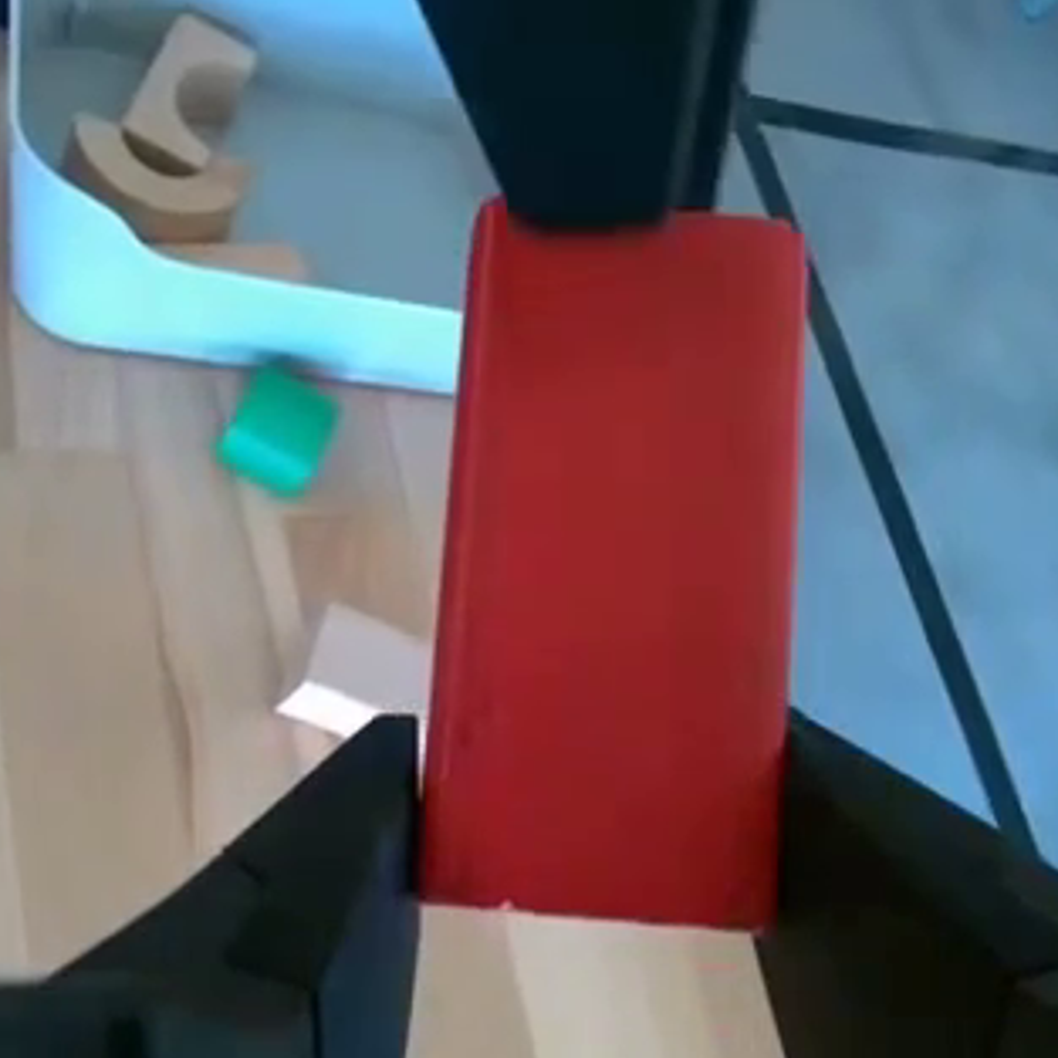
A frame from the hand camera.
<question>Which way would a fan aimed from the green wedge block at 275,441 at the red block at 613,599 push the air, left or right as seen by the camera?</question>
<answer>Right</answer>
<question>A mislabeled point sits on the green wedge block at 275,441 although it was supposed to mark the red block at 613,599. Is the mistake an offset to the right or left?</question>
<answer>Left</answer>
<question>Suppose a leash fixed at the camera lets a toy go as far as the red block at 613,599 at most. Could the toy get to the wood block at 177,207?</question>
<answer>No</answer>
